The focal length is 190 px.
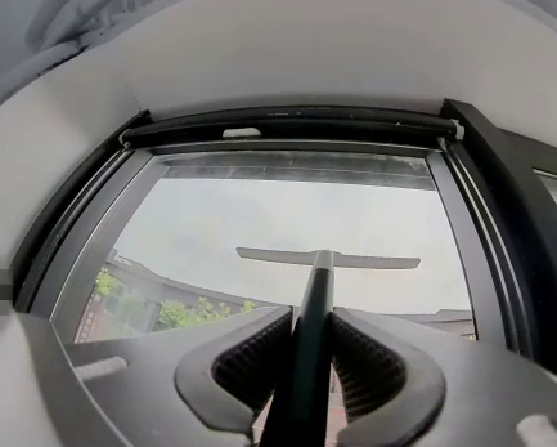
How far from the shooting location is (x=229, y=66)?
386 mm

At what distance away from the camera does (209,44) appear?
0.350 metres

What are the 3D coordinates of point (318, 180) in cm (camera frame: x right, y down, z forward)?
(7.8, -8.5, 37.2)

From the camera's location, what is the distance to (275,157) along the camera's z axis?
0.435m

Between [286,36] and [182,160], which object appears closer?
[286,36]

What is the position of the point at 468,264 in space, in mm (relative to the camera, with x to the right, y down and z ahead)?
(256, 62, 185)

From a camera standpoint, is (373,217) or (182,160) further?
(182,160)

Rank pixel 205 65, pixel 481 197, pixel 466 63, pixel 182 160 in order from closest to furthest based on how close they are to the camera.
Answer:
pixel 481 197, pixel 466 63, pixel 205 65, pixel 182 160

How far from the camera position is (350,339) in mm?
76

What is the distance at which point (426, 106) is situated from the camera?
31.9 centimetres

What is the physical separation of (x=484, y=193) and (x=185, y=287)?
1.584ft

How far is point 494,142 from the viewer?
7.00 inches

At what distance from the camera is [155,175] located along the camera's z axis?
514 millimetres

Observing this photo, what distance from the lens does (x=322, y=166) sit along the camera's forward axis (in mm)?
390

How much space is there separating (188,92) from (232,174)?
0.289 metres

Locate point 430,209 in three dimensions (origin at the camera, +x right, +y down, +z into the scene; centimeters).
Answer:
(26.6, -2.3, 27.6)

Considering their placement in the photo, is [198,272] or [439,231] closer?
[439,231]

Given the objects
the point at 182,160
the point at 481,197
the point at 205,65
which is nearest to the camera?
the point at 481,197

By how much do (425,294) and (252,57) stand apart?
56.6 centimetres

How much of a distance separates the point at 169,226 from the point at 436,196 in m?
0.544

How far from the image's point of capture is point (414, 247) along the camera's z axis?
253 millimetres

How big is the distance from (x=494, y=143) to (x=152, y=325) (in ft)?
2.110

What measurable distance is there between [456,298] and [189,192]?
54.6cm
